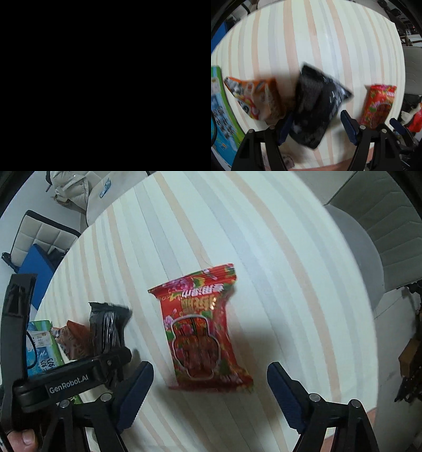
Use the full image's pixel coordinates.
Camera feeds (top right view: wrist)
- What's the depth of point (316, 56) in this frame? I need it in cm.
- Seen from the camera, point (316, 56) lies at a depth of 10.2cm.
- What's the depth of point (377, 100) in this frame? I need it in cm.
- Seen from the camera, point (377, 100) lies at a depth of 11.0cm.
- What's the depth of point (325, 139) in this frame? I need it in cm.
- Seen from the camera, point (325, 139) lies at a depth of 13.8cm.
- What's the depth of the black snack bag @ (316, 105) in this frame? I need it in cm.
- Seen from the camera, the black snack bag @ (316, 105) lies at a depth of 9.3cm.
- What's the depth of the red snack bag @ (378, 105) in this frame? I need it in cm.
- Seen from the camera, the red snack bag @ (378, 105) lies at a depth of 10.9cm.
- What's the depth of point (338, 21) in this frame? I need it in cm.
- Seen from the camera, point (338, 21) lies at a depth of 9.2cm.
